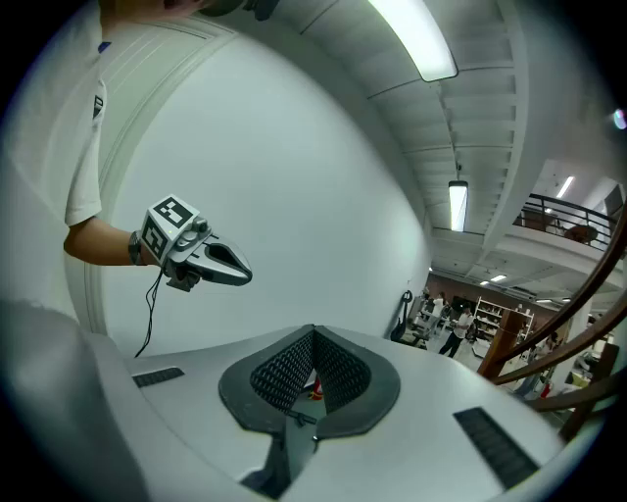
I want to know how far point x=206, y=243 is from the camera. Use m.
The estimated depth of point x=206, y=243 from the camera is 0.234m.

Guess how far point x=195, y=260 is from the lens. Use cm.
Point x=195, y=260 appears at a camera distance of 19.9cm.

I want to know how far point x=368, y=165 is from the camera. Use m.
From the lens, point x=368, y=165 is about 0.979m away.

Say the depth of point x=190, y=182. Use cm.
Looking through the camera, point x=190, y=182 is about 41.3cm away.

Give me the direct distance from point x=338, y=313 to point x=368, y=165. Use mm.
distance from point x=338, y=313 to point x=368, y=165 is roughly 1159mm

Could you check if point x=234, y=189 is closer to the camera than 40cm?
No

